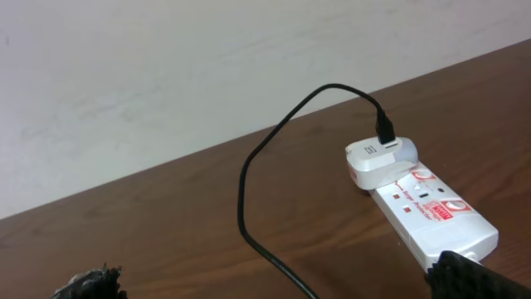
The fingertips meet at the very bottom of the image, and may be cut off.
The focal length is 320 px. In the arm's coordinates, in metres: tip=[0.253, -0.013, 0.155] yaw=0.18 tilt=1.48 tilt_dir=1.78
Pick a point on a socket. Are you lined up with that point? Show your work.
Socket: at (434, 213)
Spot straight below the gripper: below the image
Offset right in the image ≈ 0.115 m
Offset up in the image ≈ 0.162 m
Image right, in the arm's axes = (cos(yaw), sin(yaw)) = (cos(0.18), sin(0.18)) = (0.984, 0.179)
Image up, in the arm's axes = (-sin(yaw), cos(yaw)) = (-0.179, 0.984)
Move = offset right × image right + offset up × image up = 0.115 × (0.984, 0.179) + 0.162 × (-0.179, 0.984) = (0.084, 0.180) m
Target = tip + move = (0.253, -0.013) + (0.084, 0.180) = (0.337, 0.167) m
Length of the move = √(0.084² + 0.180²) = 0.199 m
Lined up (within 0.02 m)? 0.199 ≥ 0.02, so no
